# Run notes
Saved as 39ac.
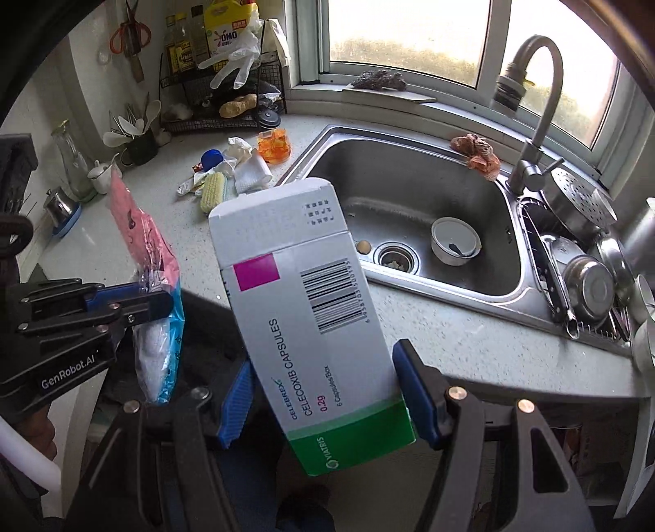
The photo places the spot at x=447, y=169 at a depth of 19 inches.
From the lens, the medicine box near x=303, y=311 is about 4 inches away.
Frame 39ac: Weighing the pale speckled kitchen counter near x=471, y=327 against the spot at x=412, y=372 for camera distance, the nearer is the spot at x=412, y=372.
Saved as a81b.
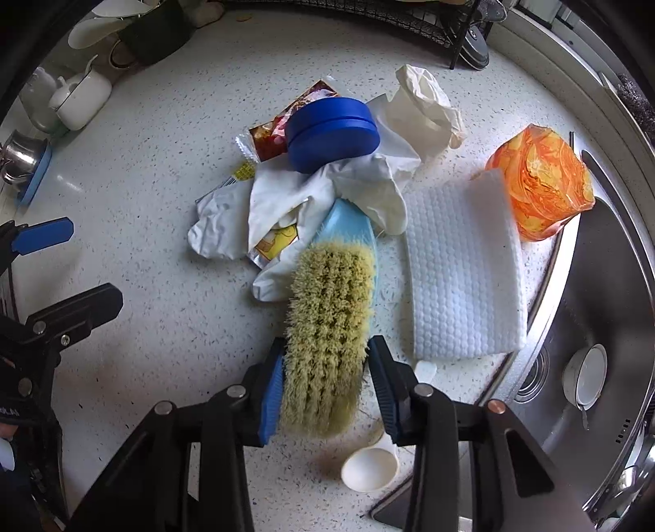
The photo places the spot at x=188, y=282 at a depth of 5 inches.
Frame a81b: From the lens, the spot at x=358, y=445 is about 4 inches away.
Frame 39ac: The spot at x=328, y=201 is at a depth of 4 inches.
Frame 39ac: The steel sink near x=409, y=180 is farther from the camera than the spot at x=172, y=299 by 16 inches.
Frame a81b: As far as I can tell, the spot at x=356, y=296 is 4 inches from the camera.
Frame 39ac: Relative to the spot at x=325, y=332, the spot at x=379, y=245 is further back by 19 inches.
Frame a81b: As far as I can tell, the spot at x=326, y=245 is 4 inches from the camera.
